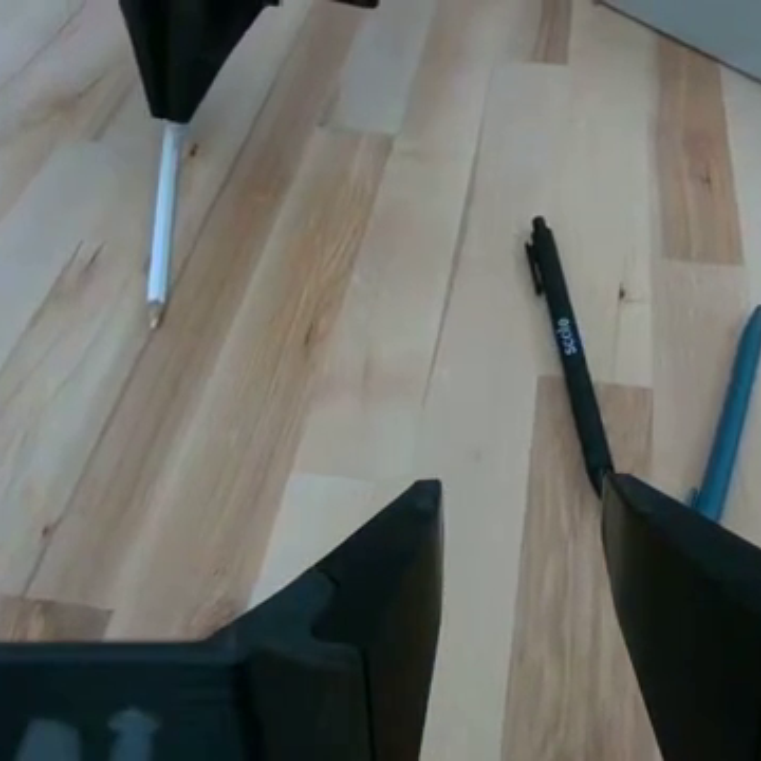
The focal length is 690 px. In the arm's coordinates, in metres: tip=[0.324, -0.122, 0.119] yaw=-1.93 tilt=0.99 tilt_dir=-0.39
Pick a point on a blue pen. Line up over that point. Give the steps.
Blue pen: pixel (719, 461)
Where the gripper would land: (473, 694)
Gap right in the image ≈ 0.093 m
Gap up in the image ≈ 0.079 m
Image right, in the arm's axes = (cos(yaw), sin(yaw)) = (cos(-1.93), sin(-1.93)) = (-0.352, -0.936)
Image up, in the arm's axes = (-sin(yaw), cos(yaw)) = (0.936, -0.352)
Move = gap right × image right + gap up × image up = 0.093 × (-0.352, -0.936) + 0.079 × (0.936, -0.352) = (0.041, -0.115) m
Goal = tip + move = (0.324, -0.122) + (0.041, -0.115) = (0.365, -0.237) m
Distance to move = √(0.041² + (-0.115)²) = 0.122 m
Lined up before moving (within 0.02 m)? 0.122 ≥ 0.02, so no
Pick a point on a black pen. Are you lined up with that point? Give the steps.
Black pen: pixel (542, 252)
Where the gripper would land: (473, 694)
Gap right in the image ≈ 0.034 m
Gap up in the image ≈ 0.185 m
Image right, in the arm's axes = (cos(yaw), sin(yaw)) = (cos(-1.93), sin(-1.93)) = (-0.352, -0.936)
Image up, in the arm's axes = (-sin(yaw), cos(yaw)) = (0.936, -0.352)
Move = gap right × image right + gap up × image up = 0.034 × (-0.352, -0.936) + 0.185 × (0.936, -0.352) = (0.161, -0.097) m
Goal = tip + move = (0.324, -0.122) + (0.161, -0.097) = (0.485, -0.219) m
Distance to move = √(0.161² + (-0.097)²) = 0.188 m
Lined up (within 0.02 m)? 0.188 ≥ 0.02, so no
